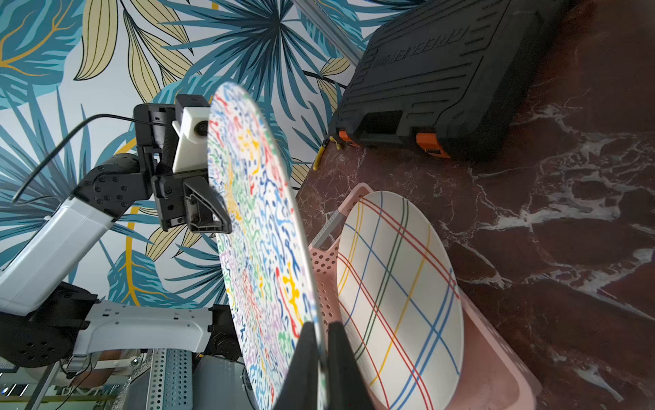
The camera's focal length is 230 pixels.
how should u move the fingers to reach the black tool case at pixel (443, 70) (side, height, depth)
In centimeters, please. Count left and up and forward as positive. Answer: (-17.6, +9.7, +32.3)
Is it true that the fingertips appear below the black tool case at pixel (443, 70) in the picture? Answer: yes
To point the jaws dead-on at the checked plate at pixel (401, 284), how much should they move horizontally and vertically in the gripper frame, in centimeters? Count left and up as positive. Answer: (-9.5, -12.3)
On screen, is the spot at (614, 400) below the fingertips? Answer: yes
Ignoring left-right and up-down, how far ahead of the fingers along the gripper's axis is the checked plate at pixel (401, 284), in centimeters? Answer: 14.8
